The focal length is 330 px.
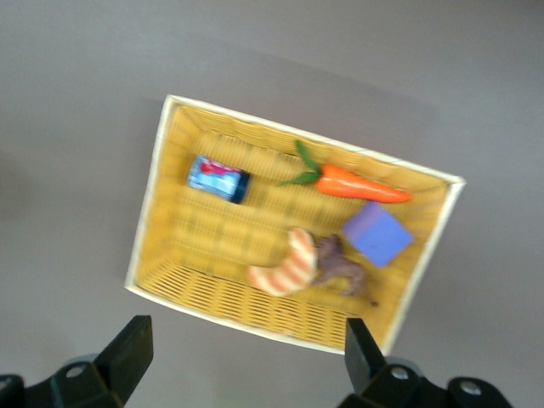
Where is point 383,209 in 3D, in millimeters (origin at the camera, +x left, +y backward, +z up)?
(-148, -442, -6)

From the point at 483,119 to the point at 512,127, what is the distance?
0.045 m

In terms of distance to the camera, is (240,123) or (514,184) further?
(514,184)

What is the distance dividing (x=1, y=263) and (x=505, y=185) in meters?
0.791

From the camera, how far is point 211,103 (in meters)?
0.461

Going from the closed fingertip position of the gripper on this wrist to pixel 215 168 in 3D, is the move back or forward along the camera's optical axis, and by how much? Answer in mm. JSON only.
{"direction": "forward", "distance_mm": 272}

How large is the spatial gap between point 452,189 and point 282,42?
0.981 feet

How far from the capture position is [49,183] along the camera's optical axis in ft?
1.609

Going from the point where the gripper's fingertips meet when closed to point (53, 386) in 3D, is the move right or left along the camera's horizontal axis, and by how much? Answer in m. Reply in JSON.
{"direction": "left", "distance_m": 0.056}

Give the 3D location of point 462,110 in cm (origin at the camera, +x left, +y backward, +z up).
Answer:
(-26.6, -46.0, 13.4)

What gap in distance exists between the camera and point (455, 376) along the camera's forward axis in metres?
0.563

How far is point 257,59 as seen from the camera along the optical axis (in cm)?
44.7

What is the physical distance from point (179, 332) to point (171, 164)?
0.954ft

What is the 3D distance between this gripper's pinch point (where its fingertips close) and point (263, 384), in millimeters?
484

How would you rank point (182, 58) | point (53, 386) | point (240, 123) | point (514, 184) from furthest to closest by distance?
point (514, 184) > point (182, 58) > point (240, 123) > point (53, 386)

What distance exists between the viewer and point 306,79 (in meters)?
0.453

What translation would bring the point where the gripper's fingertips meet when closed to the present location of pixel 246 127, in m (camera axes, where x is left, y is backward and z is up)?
(0.025, -0.255, 0.159)

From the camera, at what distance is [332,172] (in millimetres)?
447

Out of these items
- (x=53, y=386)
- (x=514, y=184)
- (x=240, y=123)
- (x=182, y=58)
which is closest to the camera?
(x=53, y=386)

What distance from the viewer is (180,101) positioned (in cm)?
39.9

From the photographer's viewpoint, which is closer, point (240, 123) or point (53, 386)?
point (53, 386)

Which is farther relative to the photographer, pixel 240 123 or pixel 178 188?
pixel 178 188

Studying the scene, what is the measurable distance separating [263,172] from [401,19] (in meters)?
0.276

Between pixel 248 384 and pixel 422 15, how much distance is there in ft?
2.075

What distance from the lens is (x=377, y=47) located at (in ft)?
1.449

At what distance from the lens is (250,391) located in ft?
1.898

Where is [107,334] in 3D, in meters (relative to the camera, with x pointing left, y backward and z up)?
(0.282, -0.552, -0.219)
